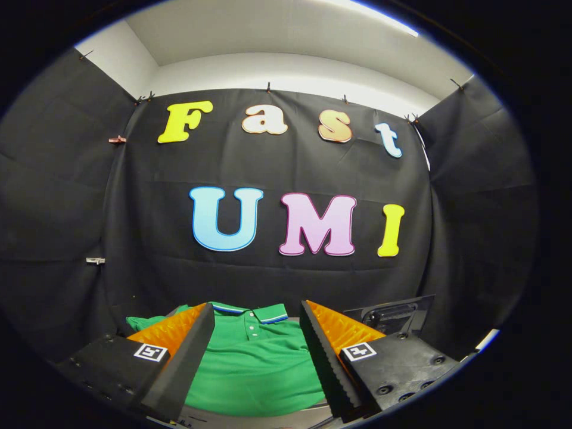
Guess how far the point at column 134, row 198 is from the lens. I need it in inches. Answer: Somewhere near 28.4 inches.
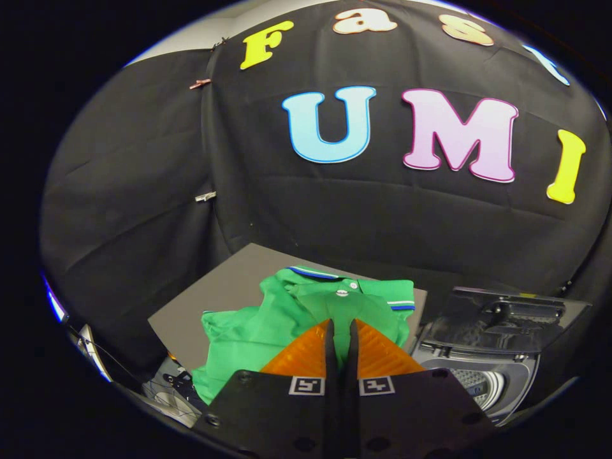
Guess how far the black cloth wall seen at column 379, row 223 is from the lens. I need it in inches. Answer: Somewhere near 28.6 inches.
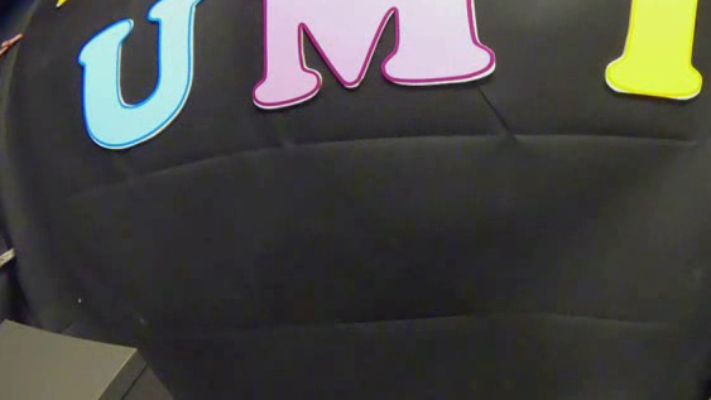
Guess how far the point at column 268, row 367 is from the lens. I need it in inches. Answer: Somewhere near 33.9 inches.
